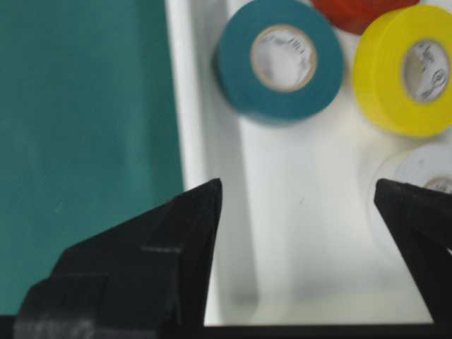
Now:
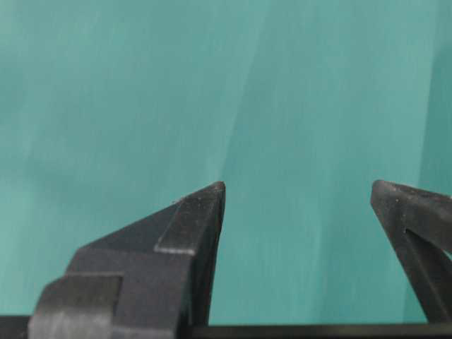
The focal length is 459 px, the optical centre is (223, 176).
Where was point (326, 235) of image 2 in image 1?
[49, 167]
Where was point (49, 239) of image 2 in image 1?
out of view
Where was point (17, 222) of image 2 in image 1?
out of view
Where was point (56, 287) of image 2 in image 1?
on the gripper
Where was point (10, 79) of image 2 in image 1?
out of view
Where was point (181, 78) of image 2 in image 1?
out of view
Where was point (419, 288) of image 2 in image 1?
on the gripper
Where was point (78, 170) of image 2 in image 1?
out of view
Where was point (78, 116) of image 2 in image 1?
out of view
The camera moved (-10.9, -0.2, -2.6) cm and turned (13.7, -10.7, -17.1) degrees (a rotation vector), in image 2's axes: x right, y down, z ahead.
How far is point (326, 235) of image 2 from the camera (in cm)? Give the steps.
Same point in image 1: (49, 167)
Lens distortion: small
With the camera's turn undone = (49, 167) rotated by (-13.7, 10.7, 17.1) degrees = (133, 238)
Shift in x = 133 - 326 = -193 px
Pixels from centre = 133 - 223 = -90 px
Depth = (focal length × move right - pixels from centre × move ahead) / shift = (459 × (-10.9) - (-90) × (-2.6)) / (-193) = (-5003.1 - 234) / (-193) = -5237.1 / (-193) = 27.1 cm
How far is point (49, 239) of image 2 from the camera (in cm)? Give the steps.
Same point in image 1: out of view, so can't triangulate
Estimated depth ≈ 25.2 cm
